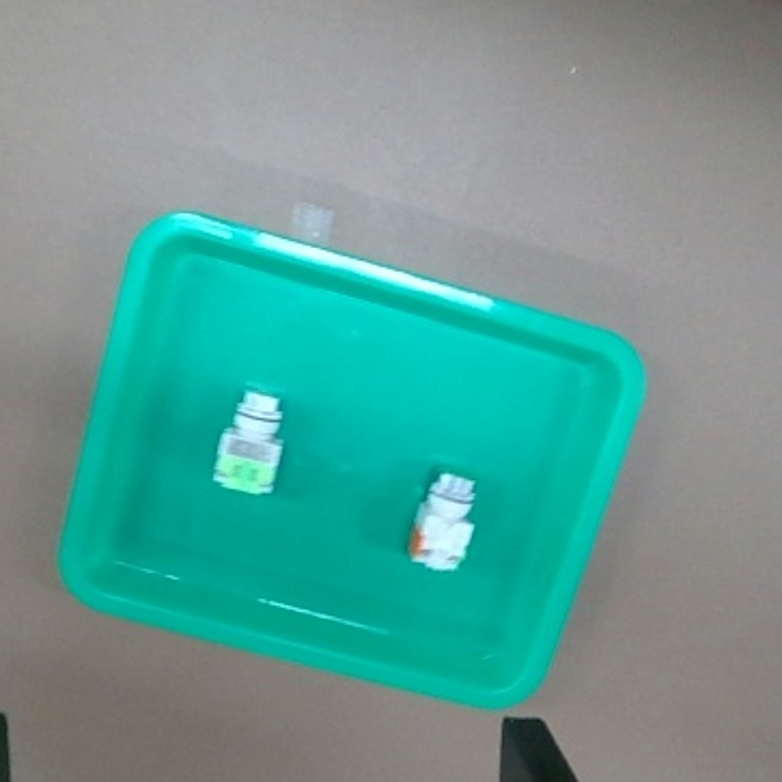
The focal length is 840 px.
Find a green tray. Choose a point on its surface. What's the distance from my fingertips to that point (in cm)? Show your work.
Where the fingertips would meet: at (258, 736), depth ~ 16.4 cm
Green tray: at (406, 378), depth ~ 54.9 cm
Ahead = object depth - fingertip depth = 54.9 - 16.4 = 38.5 cm
Right of the fingertips ~ 7.3 cm
Down from the fingertips ~ -9.0 cm
Straight-line distance = sqrt(ahead**2 + right**2 + down**2) = sqrt(38.5**2 + 7.3**2 + (-9.0)**2) = 40.2 cm
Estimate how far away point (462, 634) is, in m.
0.585
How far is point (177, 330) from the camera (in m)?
0.541
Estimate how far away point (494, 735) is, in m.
0.600
